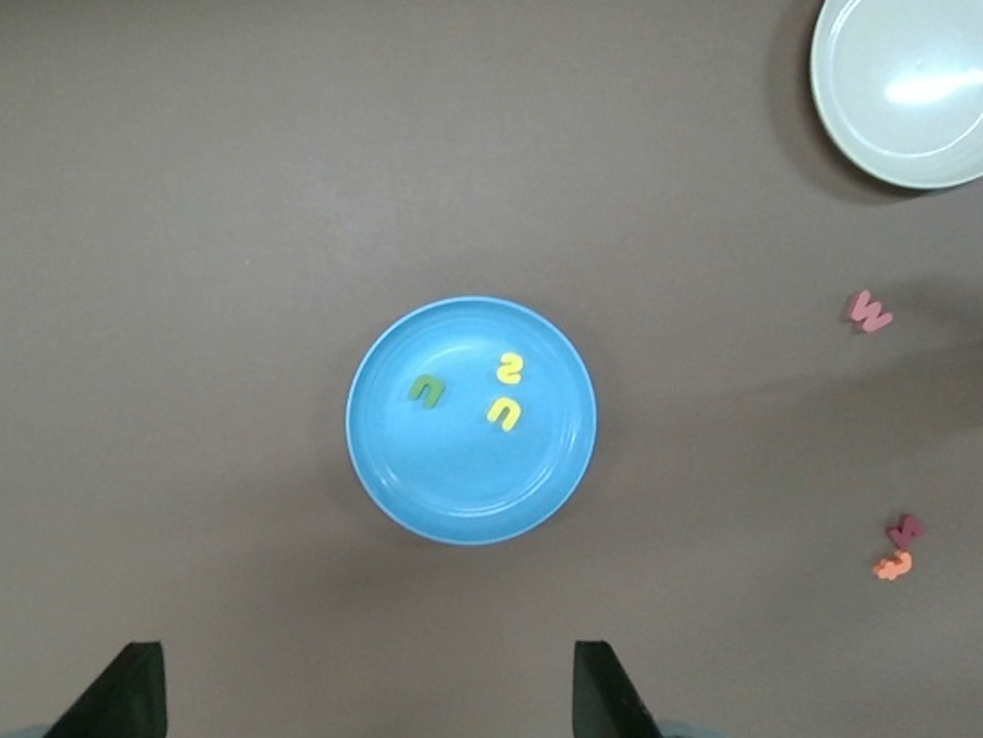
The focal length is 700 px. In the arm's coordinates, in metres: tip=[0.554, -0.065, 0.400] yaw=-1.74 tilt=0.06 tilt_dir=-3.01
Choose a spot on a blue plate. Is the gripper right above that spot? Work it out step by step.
Blue plate: at (471, 405)
Where the gripper would land: (394, 400)
Offset right in the image ≈ 0.063 m
Offset up in the image ≈ -0.006 m
Image right, in the arm's axes = (cos(yaw), sin(yaw)) = (cos(-1.74), sin(-1.74)) = (-0.168, -0.986)
Image up, in the arm's axes = (-sin(yaw), cos(yaw)) = (0.986, -0.168)
Move = offset right × image right + offset up × image up = 0.063 × (-0.168, -0.986) + (-0.006) × (0.986, -0.168) = (-0.017, -0.061) m
New position = tip + move = (0.554, -0.065) + (-0.017, -0.061) = (0.537, -0.126) m
Length of the move = √((-0.017)² + (-0.061)²) = 0.063 m
Lined up (within 0.02 m)? 0.063 ≥ 0.02, so no
